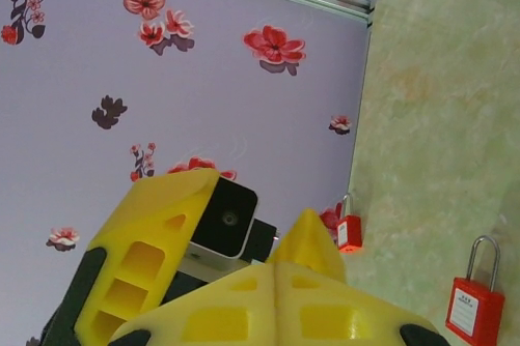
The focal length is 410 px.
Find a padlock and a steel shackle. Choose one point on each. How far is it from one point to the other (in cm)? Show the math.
Padlock: pixel (475, 305), depth ≈ 32.9 cm
Steel shackle: pixel (485, 237), depth ≈ 35.7 cm
Gap across the image ≈ 5.3 cm
Depth gap = 35.7 - 32.9 = 2.8 cm
Distance = √(gap across the image² + depth gap²) = √(5.3² + 2.8²) = 6.0 cm
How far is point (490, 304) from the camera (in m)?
0.324
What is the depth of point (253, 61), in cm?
73.5
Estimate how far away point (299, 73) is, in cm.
75.5
